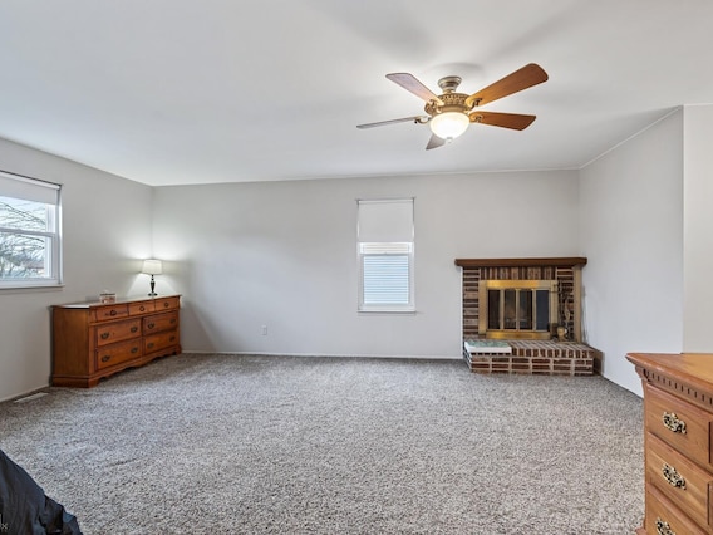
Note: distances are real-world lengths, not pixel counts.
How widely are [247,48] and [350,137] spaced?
1.57 metres

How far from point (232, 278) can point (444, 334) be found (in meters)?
3.10

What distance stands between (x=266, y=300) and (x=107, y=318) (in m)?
1.88

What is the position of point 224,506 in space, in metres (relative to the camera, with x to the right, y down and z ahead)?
(-0.69, 1.25, 1.97)

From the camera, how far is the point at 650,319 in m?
3.28

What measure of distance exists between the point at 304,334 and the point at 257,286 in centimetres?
96

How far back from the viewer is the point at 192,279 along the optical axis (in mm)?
5572

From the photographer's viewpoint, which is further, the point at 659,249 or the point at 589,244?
the point at 589,244

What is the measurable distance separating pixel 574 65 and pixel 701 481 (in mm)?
2250

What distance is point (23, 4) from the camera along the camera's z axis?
181 cm

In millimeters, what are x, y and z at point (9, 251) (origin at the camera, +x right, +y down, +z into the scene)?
(-3437, -155, 3815)

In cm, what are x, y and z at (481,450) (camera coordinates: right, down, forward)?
(84, 123, 250)

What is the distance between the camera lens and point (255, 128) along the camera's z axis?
11.2 ft

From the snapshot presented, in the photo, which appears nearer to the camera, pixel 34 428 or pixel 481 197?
pixel 34 428

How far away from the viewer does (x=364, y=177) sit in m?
5.18

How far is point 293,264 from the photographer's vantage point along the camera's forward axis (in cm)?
533

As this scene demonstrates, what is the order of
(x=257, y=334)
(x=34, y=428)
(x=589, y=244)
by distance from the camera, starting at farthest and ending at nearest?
(x=257, y=334)
(x=589, y=244)
(x=34, y=428)

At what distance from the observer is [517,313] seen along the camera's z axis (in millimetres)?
4803

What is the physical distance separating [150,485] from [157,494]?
0.12 m

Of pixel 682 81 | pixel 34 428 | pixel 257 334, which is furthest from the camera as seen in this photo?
pixel 257 334

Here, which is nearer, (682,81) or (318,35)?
(318,35)

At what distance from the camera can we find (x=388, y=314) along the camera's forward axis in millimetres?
5115

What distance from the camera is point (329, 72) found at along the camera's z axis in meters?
2.40
